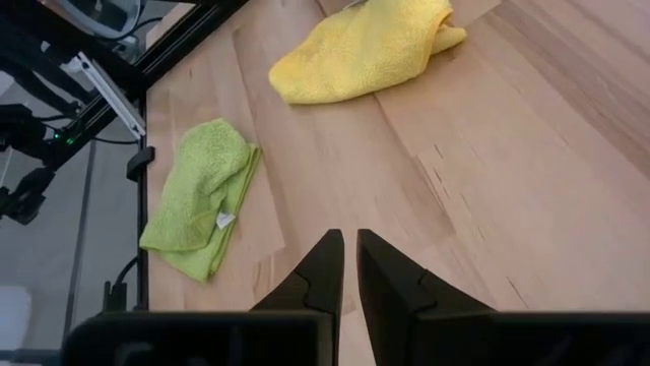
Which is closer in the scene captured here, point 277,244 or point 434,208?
point 434,208

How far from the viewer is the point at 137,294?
0.388 metres

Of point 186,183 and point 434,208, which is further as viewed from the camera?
point 186,183

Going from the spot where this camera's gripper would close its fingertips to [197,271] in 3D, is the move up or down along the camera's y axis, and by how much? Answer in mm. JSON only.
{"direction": "down", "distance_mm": 72}

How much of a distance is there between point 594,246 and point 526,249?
36 mm

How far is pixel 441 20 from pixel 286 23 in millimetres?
244

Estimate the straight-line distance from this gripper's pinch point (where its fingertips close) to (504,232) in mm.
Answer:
162

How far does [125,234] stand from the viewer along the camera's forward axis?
1.470 ft

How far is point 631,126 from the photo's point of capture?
0.686 feet

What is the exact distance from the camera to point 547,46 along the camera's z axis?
254 mm

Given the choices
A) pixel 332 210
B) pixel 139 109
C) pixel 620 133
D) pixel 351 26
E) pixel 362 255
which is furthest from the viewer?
pixel 139 109

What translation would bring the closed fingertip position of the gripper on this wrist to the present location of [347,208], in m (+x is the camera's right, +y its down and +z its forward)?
(0.013, 0.003, 0.182)

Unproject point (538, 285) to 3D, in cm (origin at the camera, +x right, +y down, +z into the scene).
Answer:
(13.6, 6.3, 20.3)

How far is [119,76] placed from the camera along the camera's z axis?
54.4 cm

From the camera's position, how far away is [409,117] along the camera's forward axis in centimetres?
29.3

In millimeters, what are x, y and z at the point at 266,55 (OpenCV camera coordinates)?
(-73, -172, 437)

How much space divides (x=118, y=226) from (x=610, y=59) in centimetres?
56.7

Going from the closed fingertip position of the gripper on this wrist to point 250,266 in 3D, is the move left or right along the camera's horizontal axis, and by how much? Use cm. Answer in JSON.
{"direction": "left", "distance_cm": 8.0}

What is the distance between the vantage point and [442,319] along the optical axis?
0.052 m

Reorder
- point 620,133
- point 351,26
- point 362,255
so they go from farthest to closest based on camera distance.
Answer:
point 351,26
point 620,133
point 362,255

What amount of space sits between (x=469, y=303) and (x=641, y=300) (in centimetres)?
19.3

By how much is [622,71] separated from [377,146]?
0.178m

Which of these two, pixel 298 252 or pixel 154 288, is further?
pixel 154 288

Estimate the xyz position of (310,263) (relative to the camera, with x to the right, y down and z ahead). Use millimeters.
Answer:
(-3, 19, 78)

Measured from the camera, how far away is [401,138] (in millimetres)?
290

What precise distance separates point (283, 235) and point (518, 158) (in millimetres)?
207

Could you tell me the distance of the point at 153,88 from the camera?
1.868ft
